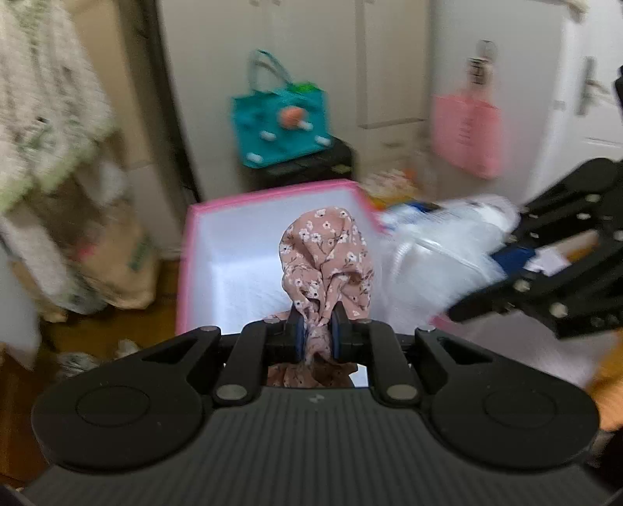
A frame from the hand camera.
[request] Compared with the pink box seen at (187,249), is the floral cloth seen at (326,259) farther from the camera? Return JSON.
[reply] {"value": false}
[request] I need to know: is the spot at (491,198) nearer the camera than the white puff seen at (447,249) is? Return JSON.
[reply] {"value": false}
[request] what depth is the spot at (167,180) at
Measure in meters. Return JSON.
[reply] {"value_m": 1.101}
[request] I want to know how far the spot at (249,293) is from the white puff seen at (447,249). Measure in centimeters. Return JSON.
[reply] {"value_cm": 27.2}
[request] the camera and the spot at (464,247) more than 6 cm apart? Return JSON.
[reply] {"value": true}
